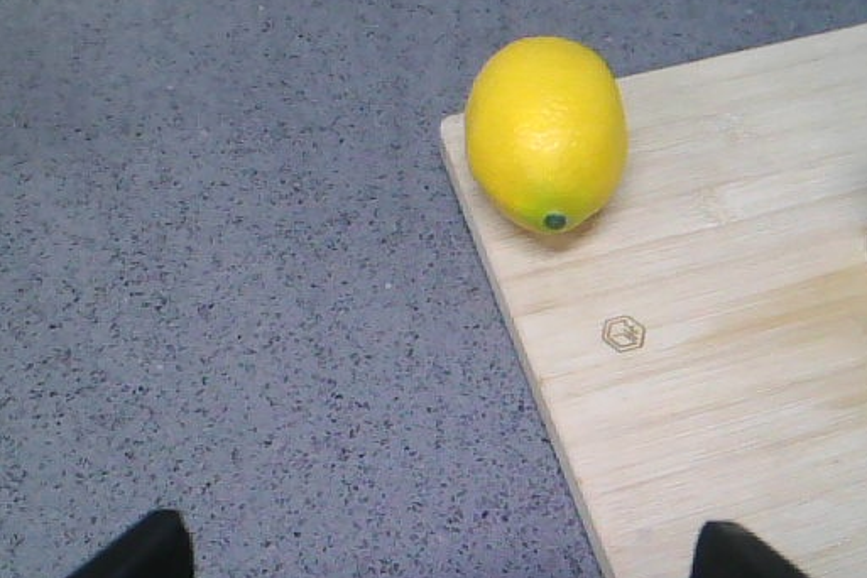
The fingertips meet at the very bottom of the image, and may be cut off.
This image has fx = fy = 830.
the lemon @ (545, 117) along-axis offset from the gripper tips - 22.2 cm
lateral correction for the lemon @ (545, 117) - right
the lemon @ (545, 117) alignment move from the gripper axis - 4.0 cm to the right / 3.9 cm up
